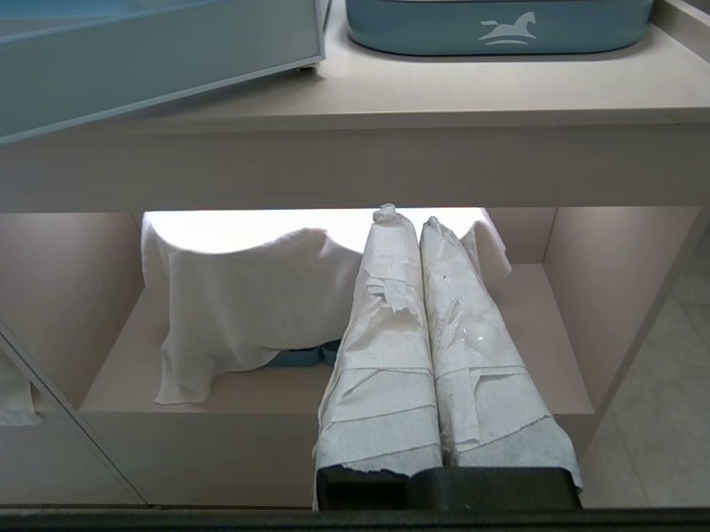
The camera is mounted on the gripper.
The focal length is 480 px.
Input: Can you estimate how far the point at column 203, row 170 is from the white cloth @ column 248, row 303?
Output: 30.2cm
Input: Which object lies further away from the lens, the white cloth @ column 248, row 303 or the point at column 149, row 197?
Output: The white cloth @ column 248, row 303
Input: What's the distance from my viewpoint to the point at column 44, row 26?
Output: 46.7cm
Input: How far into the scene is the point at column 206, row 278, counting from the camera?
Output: 70.2cm
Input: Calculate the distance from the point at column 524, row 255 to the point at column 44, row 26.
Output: 84.1cm
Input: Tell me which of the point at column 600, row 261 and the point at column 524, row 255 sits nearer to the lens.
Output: The point at column 600, row 261
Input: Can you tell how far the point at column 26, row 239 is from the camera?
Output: 67.8cm
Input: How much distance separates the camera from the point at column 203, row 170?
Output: 45.6cm
